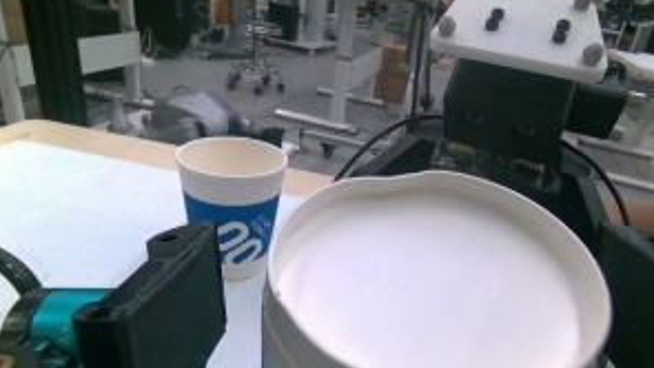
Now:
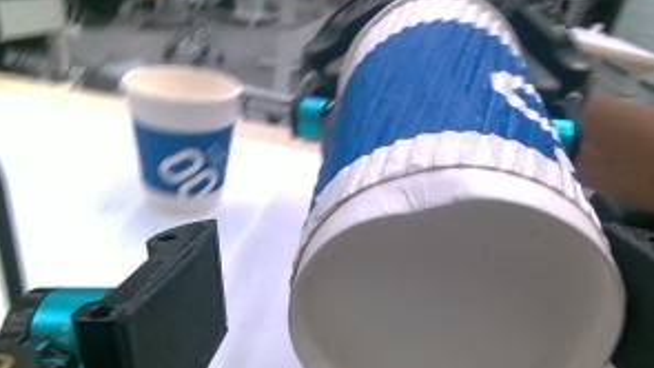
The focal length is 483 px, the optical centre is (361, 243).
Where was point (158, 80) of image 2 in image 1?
[209, 156]
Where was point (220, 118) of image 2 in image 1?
[265, 192]
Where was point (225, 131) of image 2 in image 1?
[270, 202]
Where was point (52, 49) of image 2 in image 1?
[127, 81]
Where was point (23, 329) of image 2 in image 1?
on the gripper
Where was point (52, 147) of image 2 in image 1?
[111, 205]
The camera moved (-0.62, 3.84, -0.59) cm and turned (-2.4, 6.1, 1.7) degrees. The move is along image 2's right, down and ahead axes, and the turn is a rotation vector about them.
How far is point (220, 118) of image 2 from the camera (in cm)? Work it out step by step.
Match in image 1: (265, 192)
Lens distortion: small
With the camera's turn undone = (265, 192) rotated by (2.4, -6.1, -1.7) degrees = (208, 173)
Parallax in y = 173 − 118 = 55 px
Pixels from centre = 173 − 243 = -70 px
Depth = (focal length × move down − pixels from centre × move ahead) / parallax = (483 × 3.84 − (-70) × (-0.59)) / 55 = (1854.72 − 41.3) / 55 = 1813.42 / 55 = 33.0 cm
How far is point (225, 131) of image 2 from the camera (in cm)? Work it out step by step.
Match in image 1: (270, 202)
Lens distortion: small
With the camera's turn undone = (270, 202) rotated by (2.4, -6.1, -1.7) degrees = (213, 184)
Parallax in y = 184 − 131 = 53 px
Pixels from centre = 184 − 243 = -59 px
Depth = (focal length × move down − pixels from centre × move ahead) / parallax = (483 × 3.84 − (-59) × (-0.59)) / 53 = (1854.72 − 34.81) / 53 = 1819.91 / 53 = 34.3 cm
